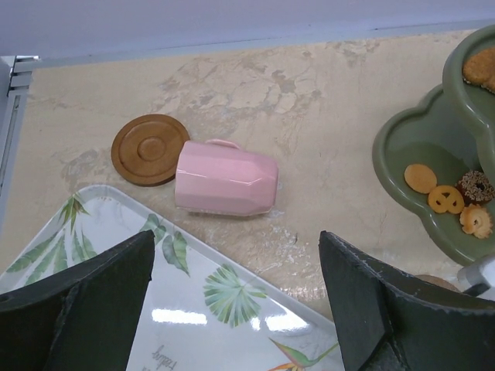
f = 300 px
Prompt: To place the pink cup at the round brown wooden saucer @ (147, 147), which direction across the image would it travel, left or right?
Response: Left

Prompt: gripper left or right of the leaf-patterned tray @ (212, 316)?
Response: Right

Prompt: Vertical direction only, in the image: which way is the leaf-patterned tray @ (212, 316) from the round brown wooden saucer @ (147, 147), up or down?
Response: Down

